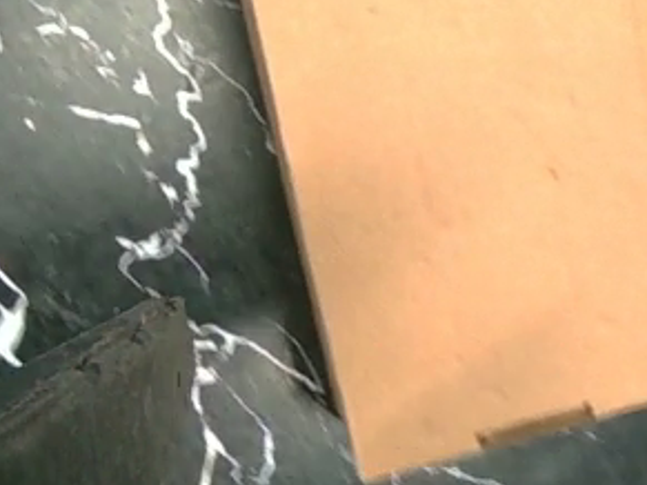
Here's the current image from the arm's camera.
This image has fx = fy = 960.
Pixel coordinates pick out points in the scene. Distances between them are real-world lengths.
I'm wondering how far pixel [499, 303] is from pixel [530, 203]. 2.5 centimeters
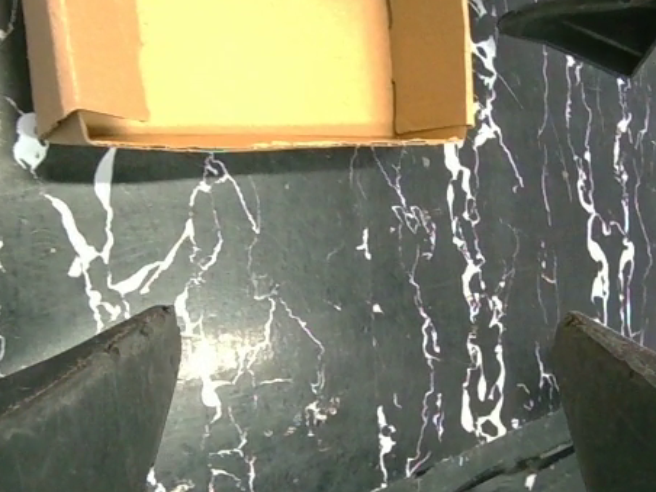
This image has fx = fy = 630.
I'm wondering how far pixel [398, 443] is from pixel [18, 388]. 27.2 centimeters
